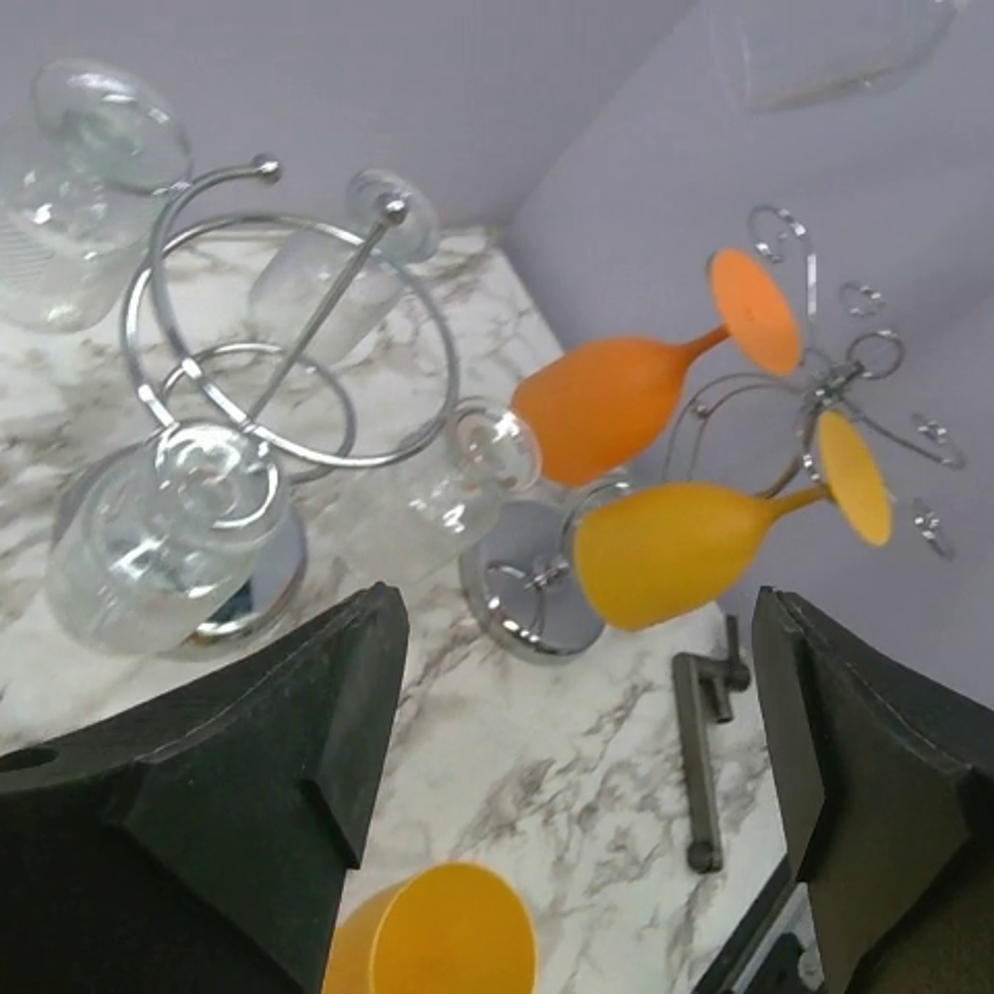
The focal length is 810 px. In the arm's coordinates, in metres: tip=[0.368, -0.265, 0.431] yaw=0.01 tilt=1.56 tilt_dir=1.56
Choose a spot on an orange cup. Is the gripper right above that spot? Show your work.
Orange cup: at (448, 930)
Spot straight below the gripper: (68, 949)
Offset right in the image ≈ 0.138 m
Offset up in the image ≈ 0.007 m
Image right, in the arm's axes = (cos(yaw), sin(yaw)) = (cos(0.01), sin(0.01)) = (1.000, 0.010)
Image up, in the arm's axes = (-sin(yaw), cos(yaw)) = (-0.010, 1.000)
Move = offset right × image right + offset up × image up = 0.138 × (1.000, 0.010) + 0.007 × (-0.010, 1.000) = (0.138, 0.008) m
Target = tip + move = (0.368, -0.265) + (0.138, 0.008) = (0.506, -0.257) m
Distance to move = √(0.138² + 0.008²) = 0.138 m
Lined up (within 0.02 m)? 0.138 ≥ 0.02, so no
